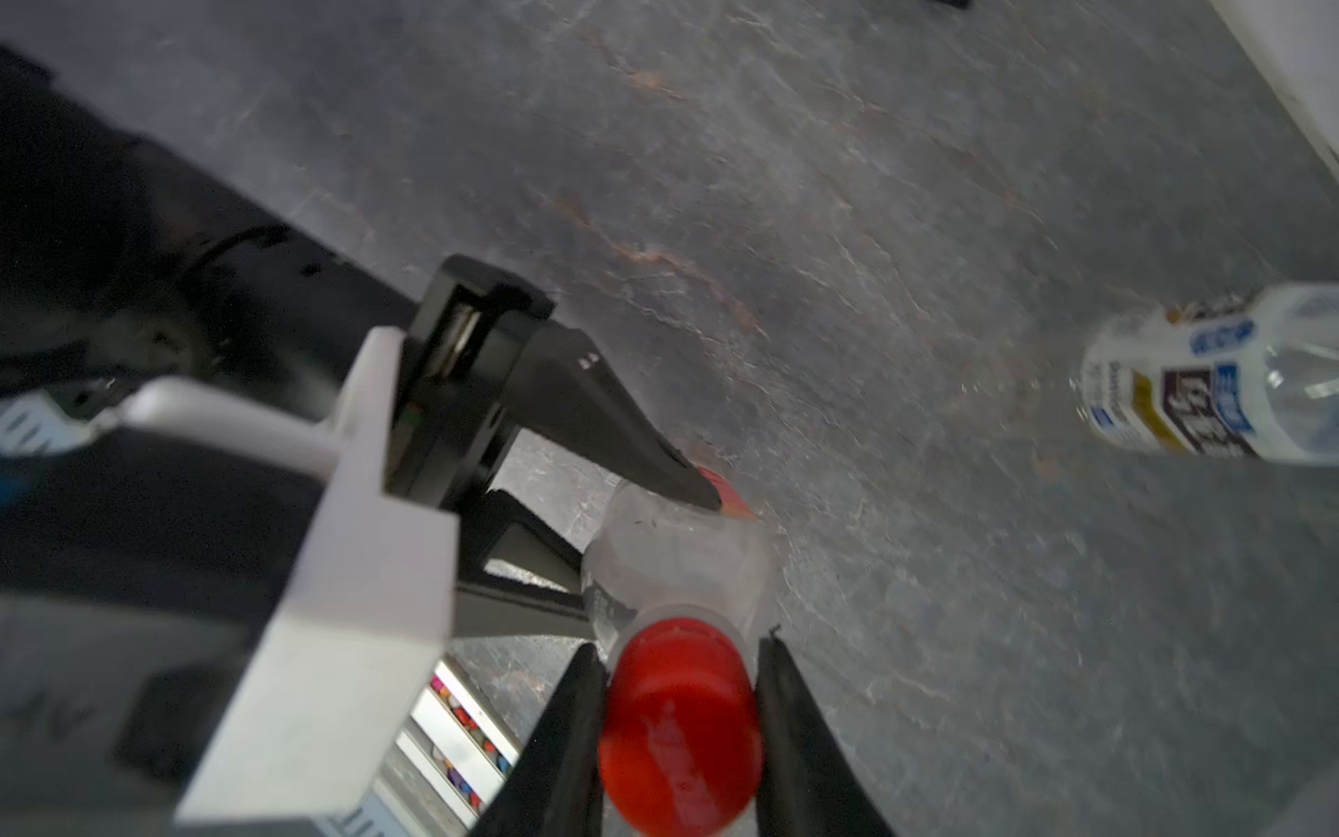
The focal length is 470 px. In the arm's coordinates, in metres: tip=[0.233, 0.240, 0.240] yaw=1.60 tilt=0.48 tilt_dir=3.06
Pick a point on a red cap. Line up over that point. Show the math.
Red cap: pixel (676, 723)
Going straight down, the gripper lands at: (657, 490)
Offset right in the picture ≈ -0.001 m
Offset up in the picture ≈ 0.004 m
Picture right, in the arm's axes = (cos(yaw), sin(yaw)) = (cos(1.60), sin(1.60)) = (-0.029, 1.000)
Picture up, in the arm's axes = (-sin(yaw), cos(yaw)) = (-1.000, -0.029)
Move = offset right × picture right + offset up × picture up = -0.001 × (-0.029, 1.000) + 0.004 × (-1.000, -0.029) = (-0.004, -0.001) m
Goal = tip + move = (0.233, 0.240) + (-0.004, -0.001) = (0.229, 0.239) m
Distance to move = √((-0.004)² + (-0.001)²) = 0.004 m
Lined up to begin with (within 0.02 m)? 0.004 < 0.02, so yes
